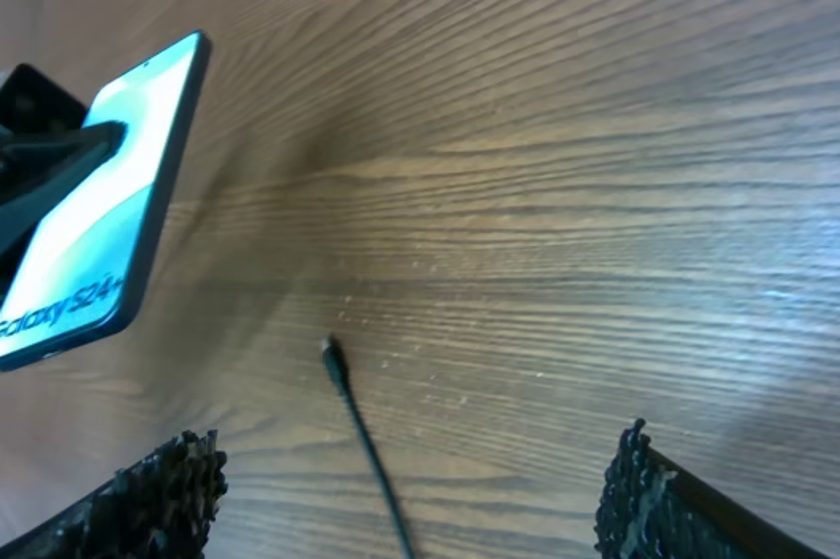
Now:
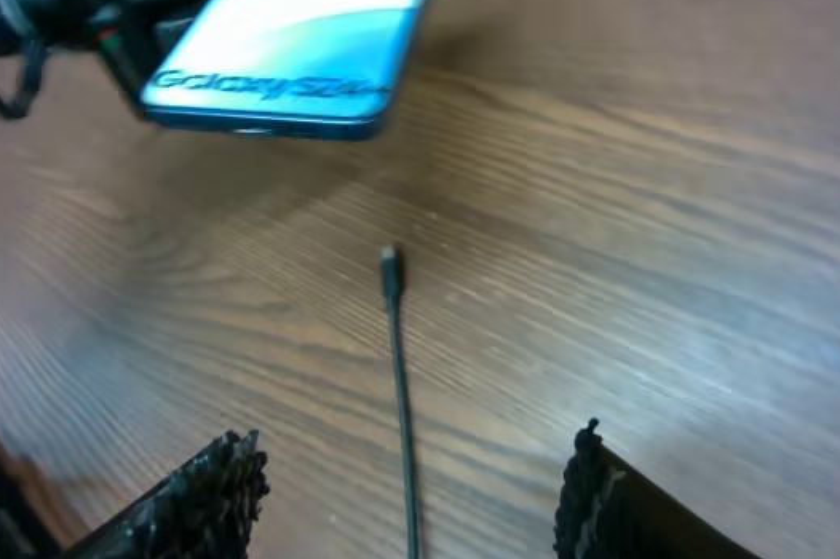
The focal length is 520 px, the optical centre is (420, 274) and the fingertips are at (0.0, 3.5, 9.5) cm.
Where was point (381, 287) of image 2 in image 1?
[329, 375]
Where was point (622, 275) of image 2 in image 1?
[513, 292]
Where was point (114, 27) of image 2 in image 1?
out of view
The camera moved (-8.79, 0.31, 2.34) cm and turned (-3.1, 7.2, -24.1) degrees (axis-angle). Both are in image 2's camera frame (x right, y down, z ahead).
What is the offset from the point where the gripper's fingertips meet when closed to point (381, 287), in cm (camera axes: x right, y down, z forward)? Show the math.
Match in image 1: (329, 375)
Lens distortion: small
Without the rotation = (329, 375) rotated by (3.1, -7.2, 24.1) degrees = (234, 289)
Shift in x = 234 - 381 = -147 px
Pixels from centre = 234 - 420 = -186 px
Depth = (focal length * move right - pixels from centre * move ahead) / shift = (520 * (-8.79) - (-186) * 2.34) / (-147) = (-4570.8 - (-435.24)) / (-147) = -4135.56 / (-147) = 28.1 cm
Right of the camera = (x - centre x) * depth / focal length = (381 - 420) * 28.1 / 520 = -2.1 cm
Down from the camera = (y - centre y) * depth / focal length = (287 - 274) * 28.1 / 520 = 0.7 cm
From the fingertips = (right, down, depth) - fingertips = (-2.1, 0.7, 28.1) - (0.0, 3.5, 9.5) = (-2.1, -2.8, 18.6) cm
Between the fingers? no
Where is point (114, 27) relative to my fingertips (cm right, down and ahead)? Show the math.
Match in image 1: out of view, so can't triangulate
Depth ~ 18.9 cm
Right of the camera ~ -11.3 cm
Down from the camera ~ -9.1 cm
From the fingertips = (right, down, depth) - fingertips = (-11.3, -9.1, 18.9) - (0.0, 3.5, 9.5) = (-11.3, -12.6, 9.4) cm
Between the fingers? no
